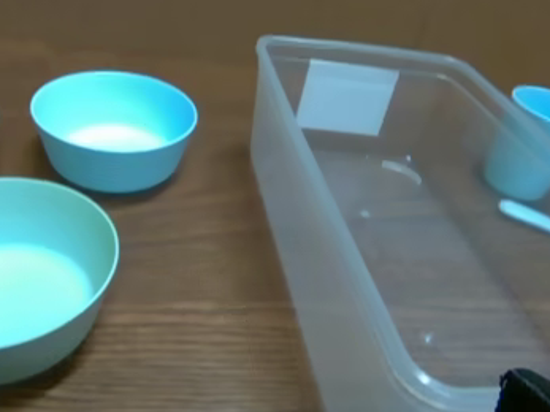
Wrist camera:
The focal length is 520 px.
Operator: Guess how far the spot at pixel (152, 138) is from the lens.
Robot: 43.1 cm
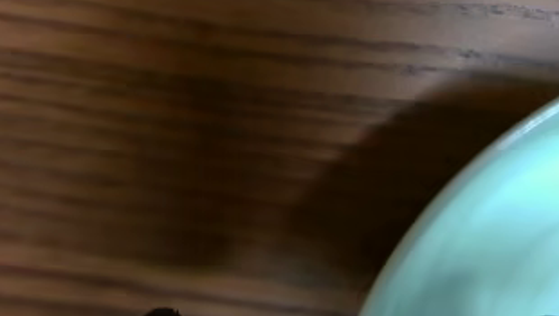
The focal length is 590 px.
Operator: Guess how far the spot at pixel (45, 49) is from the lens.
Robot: 12.6 cm
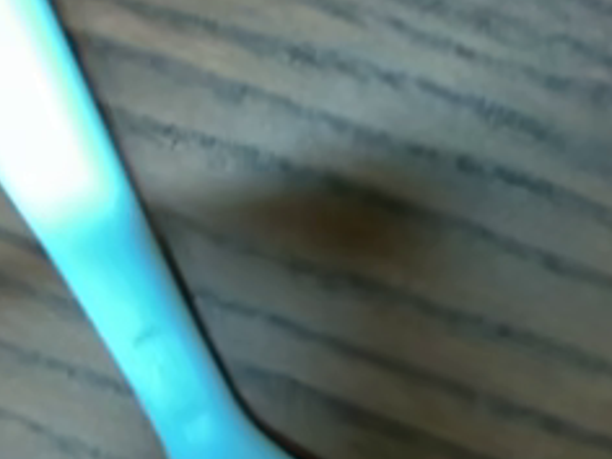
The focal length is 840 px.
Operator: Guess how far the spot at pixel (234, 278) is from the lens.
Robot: 12.1 cm
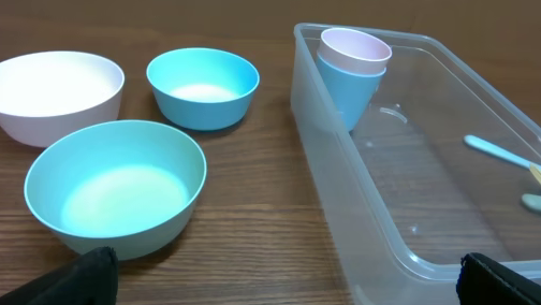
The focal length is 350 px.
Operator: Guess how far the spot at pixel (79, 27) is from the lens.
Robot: 53.7 cm
